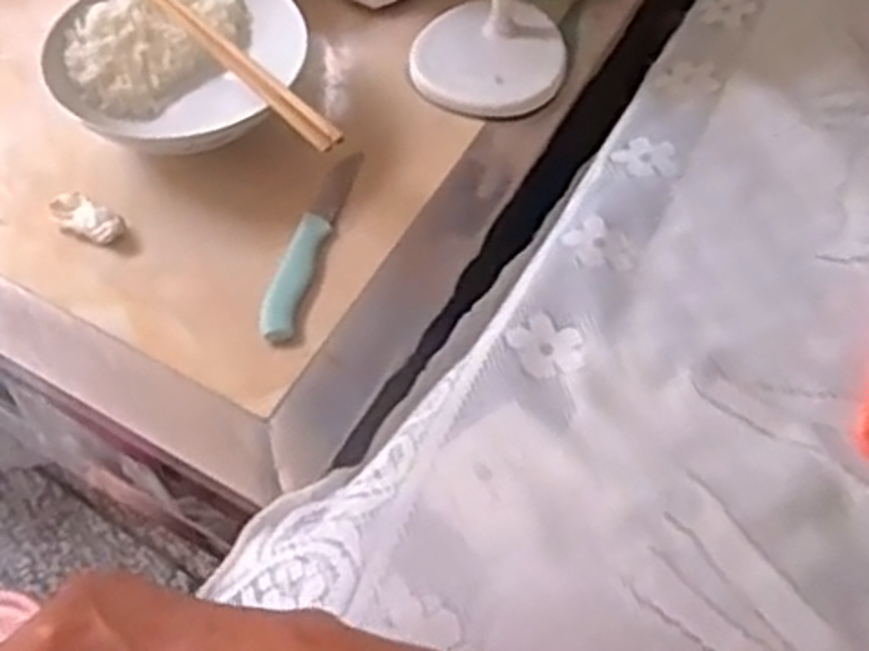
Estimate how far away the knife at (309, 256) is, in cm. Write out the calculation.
Edges: (339, 160), (269, 344)
Physical span across the view ~ 11.1 cm
Apparent span = sqrt((339 - 269)**2 + (344 - 160)**2) = 197 px
Focal length ~ 1070 px
Distance = focal length * physical span / apparent span = 1070 * 11.1 / 197 = 60.3 cm
